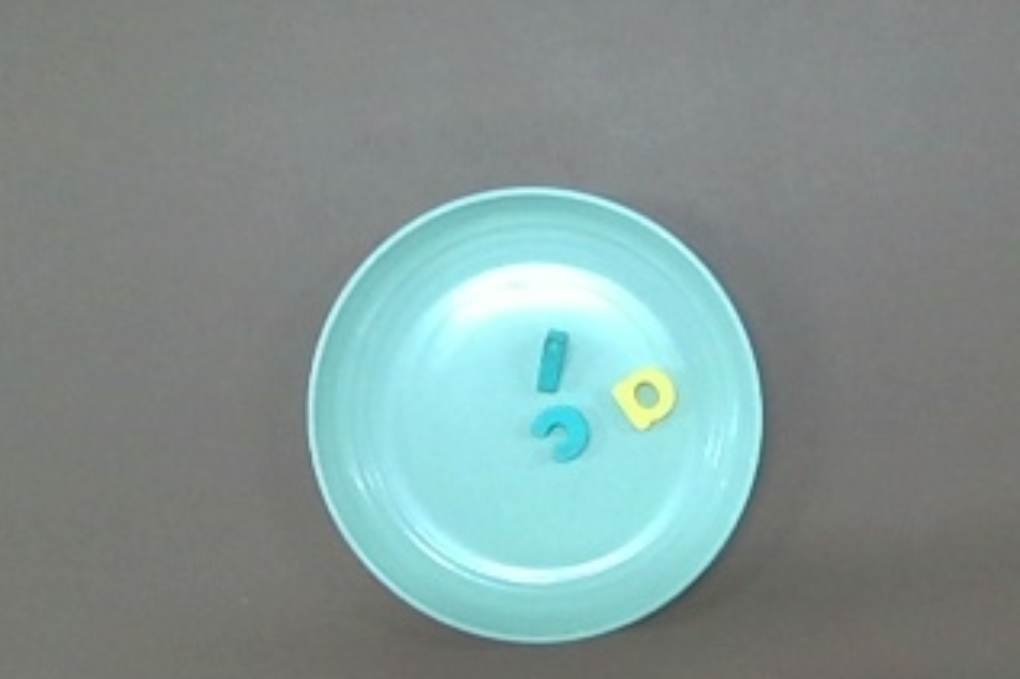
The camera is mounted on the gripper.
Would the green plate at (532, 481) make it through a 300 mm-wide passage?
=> yes
